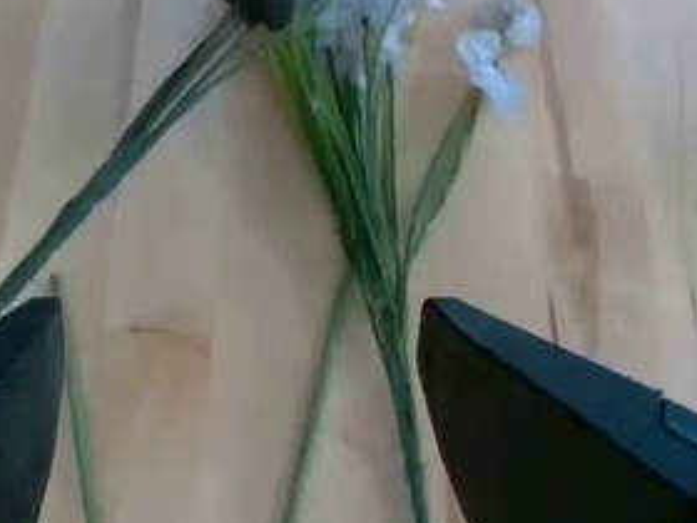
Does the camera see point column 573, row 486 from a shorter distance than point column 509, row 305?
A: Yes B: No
A
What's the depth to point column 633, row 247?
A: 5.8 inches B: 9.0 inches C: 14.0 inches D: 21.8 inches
C
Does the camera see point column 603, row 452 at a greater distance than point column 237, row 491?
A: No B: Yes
A
